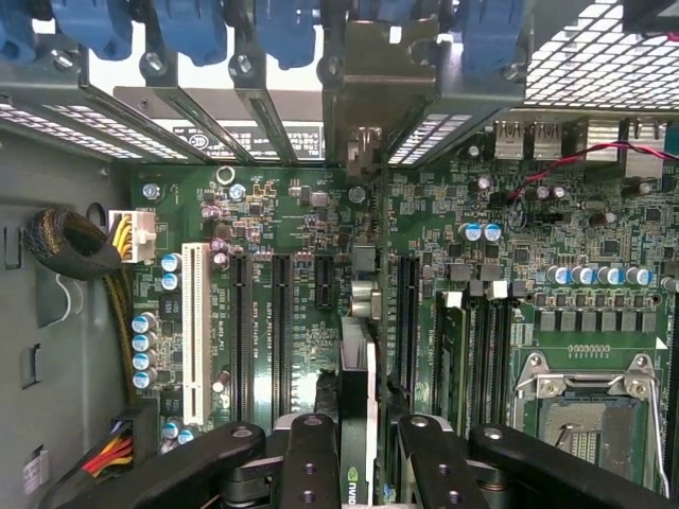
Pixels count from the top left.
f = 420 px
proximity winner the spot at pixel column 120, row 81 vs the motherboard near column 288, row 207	the spot at pixel column 120, row 81
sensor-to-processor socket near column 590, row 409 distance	21 centimetres
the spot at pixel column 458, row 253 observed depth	21 centimetres
